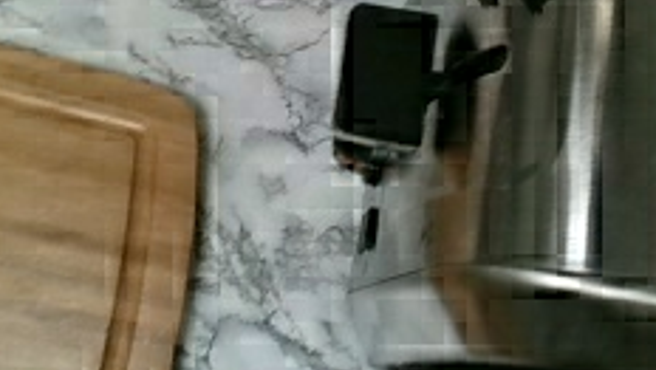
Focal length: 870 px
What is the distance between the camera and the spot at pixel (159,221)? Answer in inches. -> 13.9
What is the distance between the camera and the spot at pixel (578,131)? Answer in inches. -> 8.2
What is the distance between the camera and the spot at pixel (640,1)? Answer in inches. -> 8.2
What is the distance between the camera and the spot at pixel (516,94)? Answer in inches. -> 8.6
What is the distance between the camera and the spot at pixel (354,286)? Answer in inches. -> 13.1
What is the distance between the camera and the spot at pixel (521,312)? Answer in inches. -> 8.3
